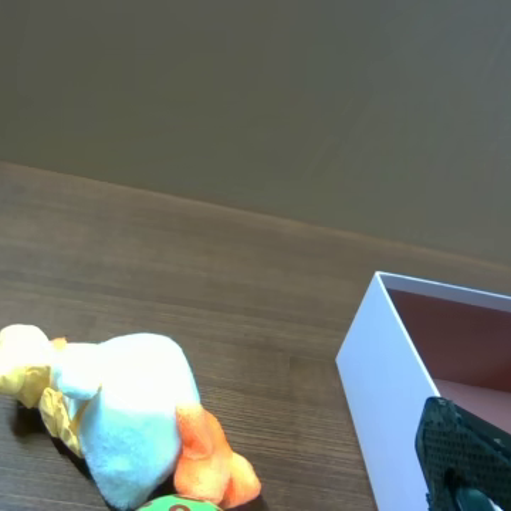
the orange duck toy forward distance from tips along the tool axis:
9.4 cm
the orange duck toy horizontal offset from tool tip:
right by 0.9 cm
the orange duck toy up/down from approach axis (gripper frame):
down by 13.9 cm
